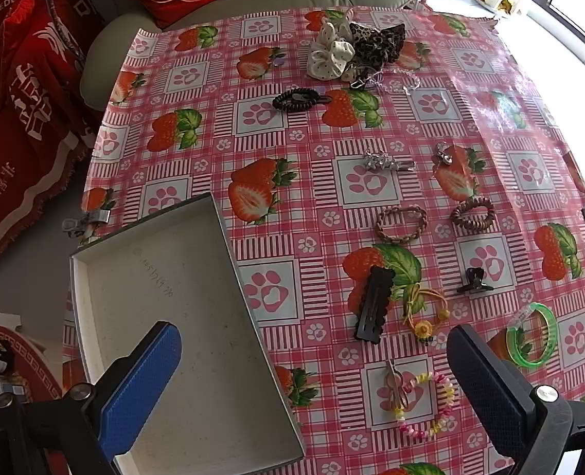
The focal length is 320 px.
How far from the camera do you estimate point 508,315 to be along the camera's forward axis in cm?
29.1

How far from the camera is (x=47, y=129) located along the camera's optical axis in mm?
733

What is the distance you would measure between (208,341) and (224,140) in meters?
0.256

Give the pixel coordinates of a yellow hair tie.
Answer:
(425, 306)

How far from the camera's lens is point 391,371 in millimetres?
283

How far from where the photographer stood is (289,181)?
0.372 m

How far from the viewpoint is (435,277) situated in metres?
0.317

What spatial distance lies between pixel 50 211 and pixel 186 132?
1027mm

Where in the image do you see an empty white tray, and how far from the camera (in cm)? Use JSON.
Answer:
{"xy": [103, 309], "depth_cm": 33.3}

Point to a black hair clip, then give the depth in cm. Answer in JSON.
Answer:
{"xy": [373, 304], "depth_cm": 30.9}

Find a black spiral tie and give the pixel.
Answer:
(296, 101)

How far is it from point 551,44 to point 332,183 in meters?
2.263

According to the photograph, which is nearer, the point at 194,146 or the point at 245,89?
the point at 194,146

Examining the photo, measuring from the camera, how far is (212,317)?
0.318 metres

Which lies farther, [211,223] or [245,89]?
[245,89]

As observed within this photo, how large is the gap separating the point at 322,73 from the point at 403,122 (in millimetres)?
139

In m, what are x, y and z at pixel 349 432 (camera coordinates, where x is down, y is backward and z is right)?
(0.196, -0.271, 0.054)

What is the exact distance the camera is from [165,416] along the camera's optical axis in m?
0.284

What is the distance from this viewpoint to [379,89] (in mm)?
420

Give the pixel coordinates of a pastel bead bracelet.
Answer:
(427,406)

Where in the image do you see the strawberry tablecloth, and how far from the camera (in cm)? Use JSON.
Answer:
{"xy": [530, 170], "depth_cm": 35.3}

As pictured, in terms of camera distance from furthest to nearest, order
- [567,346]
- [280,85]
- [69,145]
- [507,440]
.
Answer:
[69,145], [280,85], [567,346], [507,440]

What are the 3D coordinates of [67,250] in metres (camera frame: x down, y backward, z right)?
(0.051, -0.956, -0.833)
